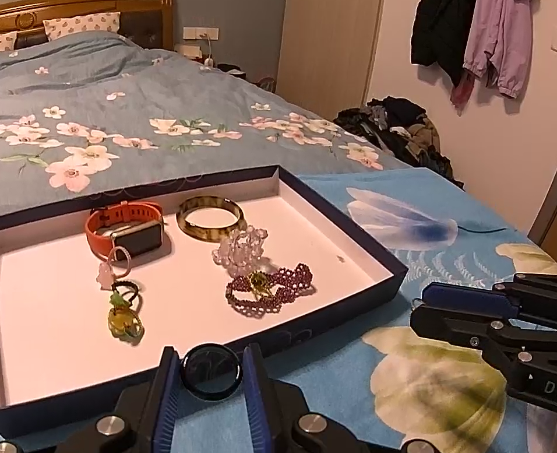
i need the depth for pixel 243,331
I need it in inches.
9.0
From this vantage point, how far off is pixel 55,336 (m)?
0.188
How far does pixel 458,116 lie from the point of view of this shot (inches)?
60.9
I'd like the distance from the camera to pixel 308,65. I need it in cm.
235.4
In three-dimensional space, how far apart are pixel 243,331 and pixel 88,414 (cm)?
11.3
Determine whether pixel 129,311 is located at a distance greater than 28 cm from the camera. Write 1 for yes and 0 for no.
0
